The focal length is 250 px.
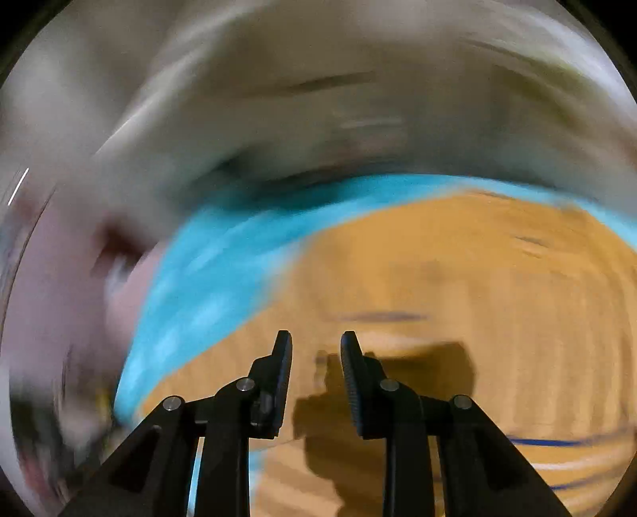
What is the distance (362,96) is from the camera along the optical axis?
18.8cm

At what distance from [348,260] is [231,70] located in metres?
0.196

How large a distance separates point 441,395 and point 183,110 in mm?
305

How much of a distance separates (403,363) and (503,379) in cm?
8.2

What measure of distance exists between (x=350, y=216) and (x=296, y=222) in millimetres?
68

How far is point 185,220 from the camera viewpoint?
443mm

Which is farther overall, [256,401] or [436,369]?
[436,369]

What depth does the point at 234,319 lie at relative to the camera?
271 millimetres

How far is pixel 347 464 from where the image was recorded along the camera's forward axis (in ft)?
0.481

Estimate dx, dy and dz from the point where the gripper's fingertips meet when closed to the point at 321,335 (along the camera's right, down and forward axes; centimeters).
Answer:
(0.4, 1.7, 7.4)

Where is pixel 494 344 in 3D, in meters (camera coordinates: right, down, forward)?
(0.134, 0.054, 0.140)

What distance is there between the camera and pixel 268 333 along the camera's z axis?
22.6 cm

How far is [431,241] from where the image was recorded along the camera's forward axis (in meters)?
0.198

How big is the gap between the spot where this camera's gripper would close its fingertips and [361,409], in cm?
6.1

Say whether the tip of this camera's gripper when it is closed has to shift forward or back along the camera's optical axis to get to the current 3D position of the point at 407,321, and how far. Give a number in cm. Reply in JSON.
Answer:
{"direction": "forward", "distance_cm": 5.3}

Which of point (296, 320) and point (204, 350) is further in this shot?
point (204, 350)

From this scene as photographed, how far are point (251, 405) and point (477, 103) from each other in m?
0.320

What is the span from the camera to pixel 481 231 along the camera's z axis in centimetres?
17.7

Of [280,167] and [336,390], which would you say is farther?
[280,167]

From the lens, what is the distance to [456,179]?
0.224m

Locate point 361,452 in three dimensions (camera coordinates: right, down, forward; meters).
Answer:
(0.035, 0.138, 0.148)

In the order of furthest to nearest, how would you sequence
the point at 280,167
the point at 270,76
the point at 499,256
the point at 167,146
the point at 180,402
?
the point at 280,167 → the point at 167,146 → the point at 499,256 → the point at 270,76 → the point at 180,402

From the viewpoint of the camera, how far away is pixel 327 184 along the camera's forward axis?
0.953ft

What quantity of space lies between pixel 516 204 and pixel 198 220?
481 millimetres

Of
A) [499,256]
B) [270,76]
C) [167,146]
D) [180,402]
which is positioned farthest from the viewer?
[167,146]

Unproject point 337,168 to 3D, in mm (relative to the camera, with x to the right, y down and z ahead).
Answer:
(27, -123, 272)

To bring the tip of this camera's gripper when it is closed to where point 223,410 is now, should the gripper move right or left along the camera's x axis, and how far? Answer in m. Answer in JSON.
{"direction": "left", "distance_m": 0.030}
